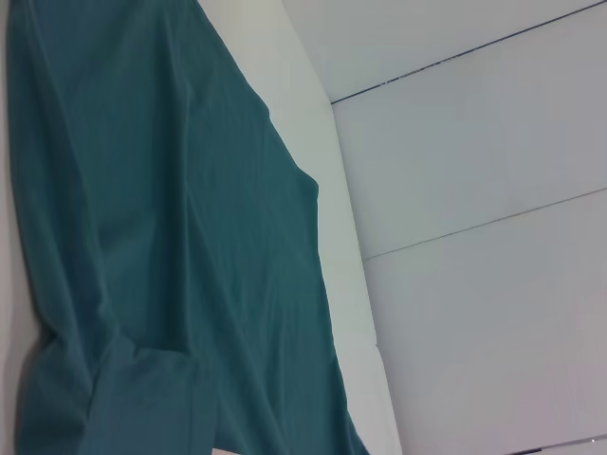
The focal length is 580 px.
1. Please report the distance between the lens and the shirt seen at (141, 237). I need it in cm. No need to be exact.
It's 34 cm away.
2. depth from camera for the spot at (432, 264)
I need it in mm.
The spot at (432, 264) sits about 1034 mm away.
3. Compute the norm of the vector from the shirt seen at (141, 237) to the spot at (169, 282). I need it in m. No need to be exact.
Straight line: 0.03 m.
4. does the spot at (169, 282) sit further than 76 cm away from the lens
no
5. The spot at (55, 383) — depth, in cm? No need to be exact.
23 cm or so.
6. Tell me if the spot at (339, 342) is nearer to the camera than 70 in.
yes
